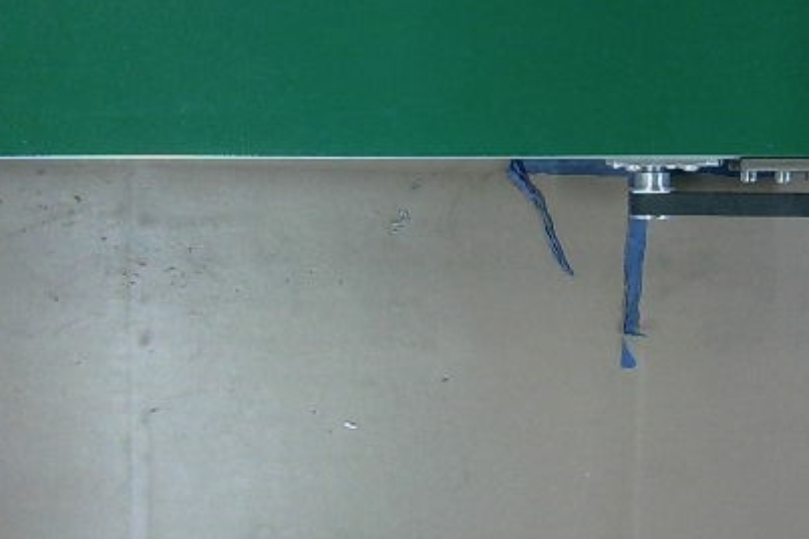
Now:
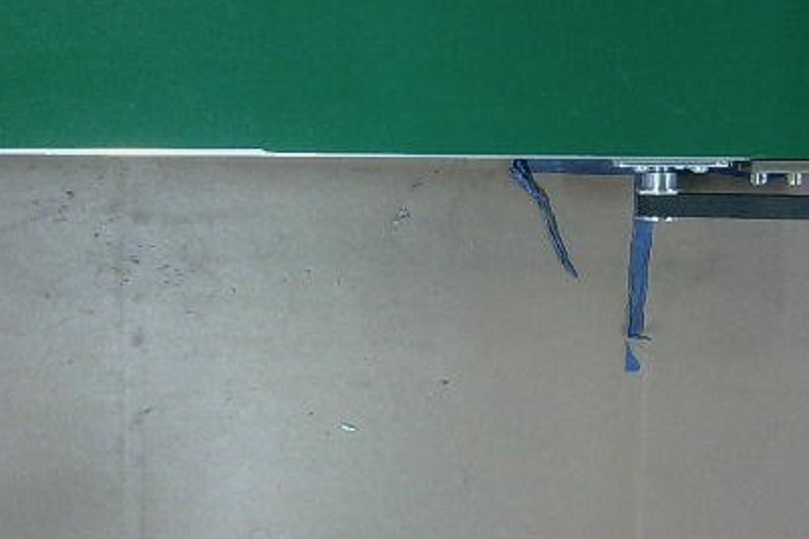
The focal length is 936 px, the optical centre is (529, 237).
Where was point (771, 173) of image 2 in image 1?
[760, 172]
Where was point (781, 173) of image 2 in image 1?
[770, 172]
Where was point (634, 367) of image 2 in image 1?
[630, 363]
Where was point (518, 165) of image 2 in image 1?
[514, 167]
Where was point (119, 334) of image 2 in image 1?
[126, 335]
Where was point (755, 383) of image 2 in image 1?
[749, 378]
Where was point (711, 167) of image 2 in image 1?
[702, 166]
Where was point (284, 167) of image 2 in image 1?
[287, 171]
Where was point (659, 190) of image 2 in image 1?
[652, 189]
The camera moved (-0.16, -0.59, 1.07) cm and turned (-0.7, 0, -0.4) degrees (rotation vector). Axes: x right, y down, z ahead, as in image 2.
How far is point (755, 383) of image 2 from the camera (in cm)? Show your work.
In image 1: (749, 378)
Lens distortion: small
Without the rotation = (749, 378) rotated by (0.7, 0, 0.4) degrees = (748, 368)
Disparity in y = 368 - 383 = -15 px
Pixels from centre = 368 - 237 = 131 px
Depth = (focal length * move down - pixels from centre * move ahead) / disparity = (936 * (-0.59) - 131 * 1.07) / (-15) = (-552.24 - 140.17) / (-15) = -692.41 / (-15) = 46.2 cm
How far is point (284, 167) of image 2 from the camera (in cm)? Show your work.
In image 1: (287, 171)
Lens distortion: small
Without the rotation = (287, 171) rotated by (0.7, 0, 0.4) degrees = (287, 158)
Disparity in y = 158 - 167 = -9 px, too small to triangulate
Estimated depth ≈ 45.4 cm
